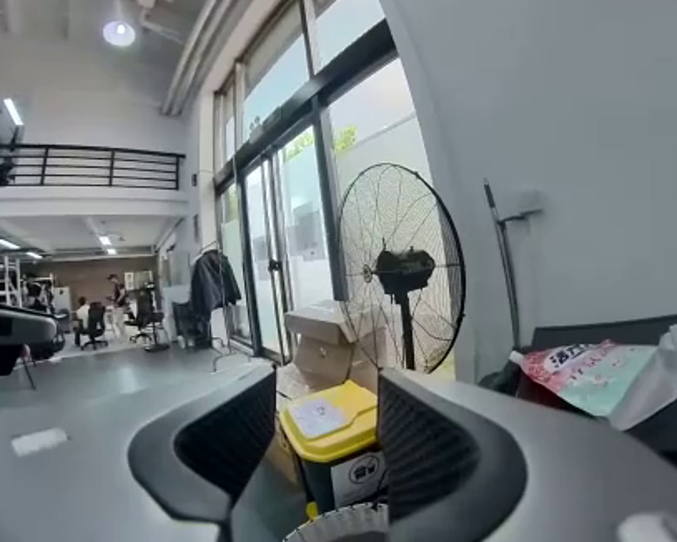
**how far past pixel (x=323, y=190) is pixel (x=237, y=215), depth-wise**
1.27 metres.

**how far past pixel (x=280, y=281) is pixel (x=178, y=278), depth-wise**
1.64 metres.

**how far past pixel (x=326, y=45) is pixel (x=87, y=268), depth-wise**
2.29 metres.

**Estimate the distance from the camera to pixel (x=175, y=376).**
2.49 metres.

